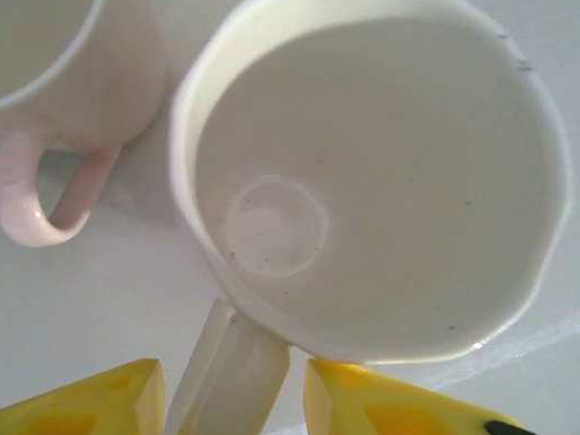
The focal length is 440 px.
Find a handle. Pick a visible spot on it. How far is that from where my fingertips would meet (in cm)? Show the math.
Where the fingertips would meet: pixel (233, 380), depth: about 9.4 cm
Handle: pixel (234, 376), depth: about 9.0 cm
Forward = object depth - fingertip depth = 9.0 - 9.4 = -0.4 cm
Right of the fingertips: about 0.0 cm
Down from the fingertips: about -0.2 cm
Straight-line distance = sqrt(forward^2 + right^2 + down^2) = sqrt((-0.4)^2 + 0.0^2 + (-0.2)^2) = 0.4 cm
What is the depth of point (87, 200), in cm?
16.4
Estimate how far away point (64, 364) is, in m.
0.21
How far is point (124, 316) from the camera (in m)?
0.21
